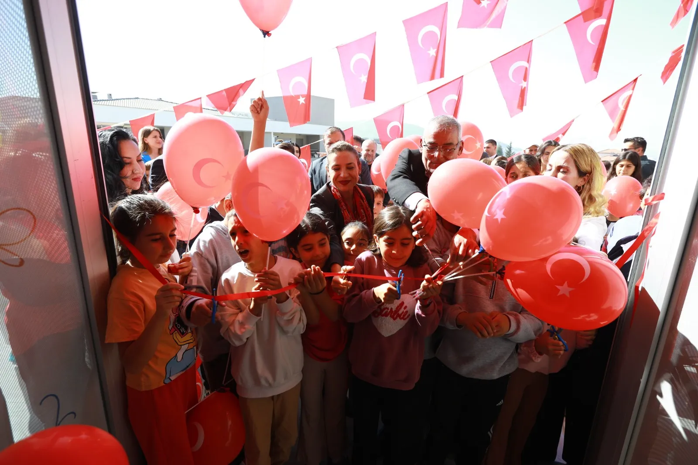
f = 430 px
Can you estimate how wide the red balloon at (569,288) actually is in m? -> 0.215 meters
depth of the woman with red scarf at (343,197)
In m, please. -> 1.867 meters.
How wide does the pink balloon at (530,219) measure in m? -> Best guess: 0.202 meters.
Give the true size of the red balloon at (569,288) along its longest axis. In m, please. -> It's about 0.327 meters long.
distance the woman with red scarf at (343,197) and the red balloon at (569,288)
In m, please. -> Around 1.012 meters.
